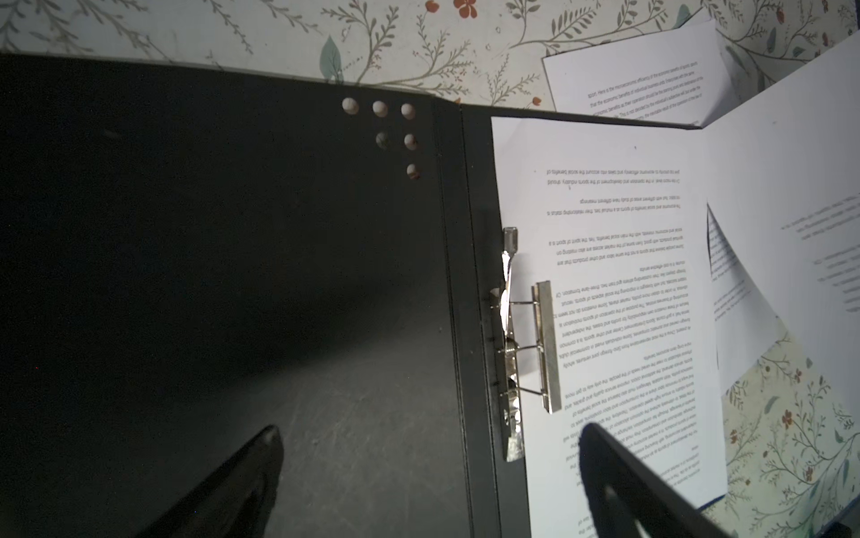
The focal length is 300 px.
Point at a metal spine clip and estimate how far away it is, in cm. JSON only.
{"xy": [542, 290], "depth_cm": 16.5}
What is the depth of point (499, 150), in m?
0.185
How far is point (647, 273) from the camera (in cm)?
23.3
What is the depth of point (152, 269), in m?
0.121
